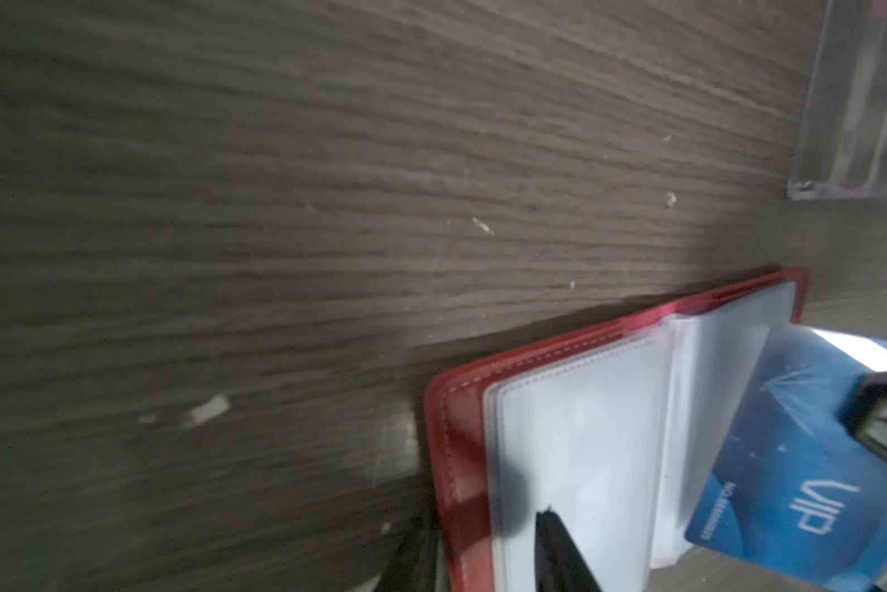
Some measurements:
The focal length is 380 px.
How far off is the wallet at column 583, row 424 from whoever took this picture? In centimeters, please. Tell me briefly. Depth: 10.5 centimeters.
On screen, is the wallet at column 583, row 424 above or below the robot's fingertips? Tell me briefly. In the image, the wallet at column 583, row 424 is above the robot's fingertips.
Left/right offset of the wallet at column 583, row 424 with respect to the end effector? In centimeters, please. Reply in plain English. Roughly 3.0 centimeters to the right for the wallet at column 583, row 424.
